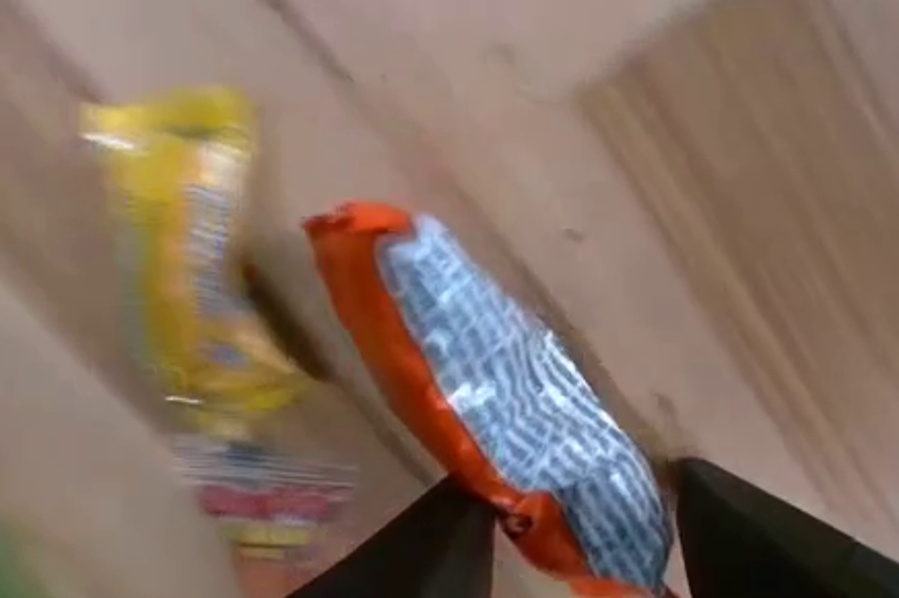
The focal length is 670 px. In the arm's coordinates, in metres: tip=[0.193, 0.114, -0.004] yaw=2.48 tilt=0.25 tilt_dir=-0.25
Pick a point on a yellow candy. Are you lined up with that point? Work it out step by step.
Yellow candy: pixel (192, 238)
Where the gripper would land: (598, 487)
Offset right in the image ≈ -0.064 m
Offset up in the image ≈ 0.038 m
Image right, in the arm's axes = (cos(yaw), sin(yaw)) = (cos(2.48), sin(2.48)) = (-0.789, 0.614)
Image up, in the arm's axes = (-sin(yaw), cos(yaw)) = (-0.614, -0.789)
Move = offset right * image right + offset up * image up = -0.064 * (-0.789, 0.614) + 0.038 * (-0.614, -0.789) = (0.027, -0.069) m
New position = tip + move = (0.193, 0.114) + (0.027, -0.069) = (0.220, 0.045) m
Length of the move = sqrt(0.027^2 + (-0.069)^2) = 0.074 m
Lined up (within 0.02 m)? 0.074 >= 0.02, so no
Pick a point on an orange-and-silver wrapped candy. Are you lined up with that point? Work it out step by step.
Orange-and-silver wrapped candy: pixel (489, 392)
Where the gripper would land: (598, 487)
Offset right in the image ≈ -0.014 m
Offset up in the image ≈ 0.022 m
Image right, in the arm's axes = (cos(yaw), sin(yaw)) = (cos(2.48), sin(2.48)) = (-0.789, 0.614)
Image up, in the arm's axes = (-sin(yaw), cos(yaw)) = (-0.614, -0.789)
Move = offset right * image right + offset up * image up = -0.014 * (-0.789, 0.614) + 0.022 * (-0.614, -0.789) = (-0.002, -0.026) m
New position = tip + move = (0.193, 0.114) + (-0.002, -0.026) = (0.191, 0.088) m
Length of the move = sqrt((-0.002)^2 + (-0.026)^2) = 0.026 m
Lined up (within 0.02 m)? 0.026 >= 0.02, so no
